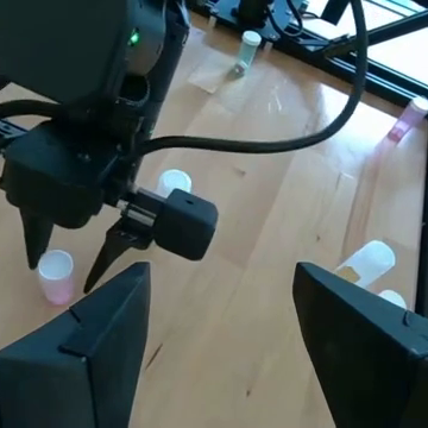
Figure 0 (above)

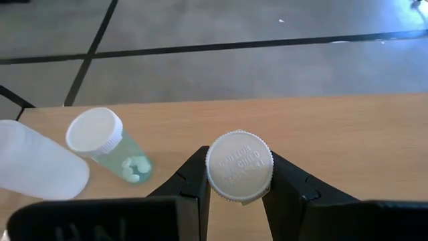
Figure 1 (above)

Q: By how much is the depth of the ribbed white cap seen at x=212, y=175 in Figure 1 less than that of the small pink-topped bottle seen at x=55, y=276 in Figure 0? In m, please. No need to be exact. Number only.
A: 0.22
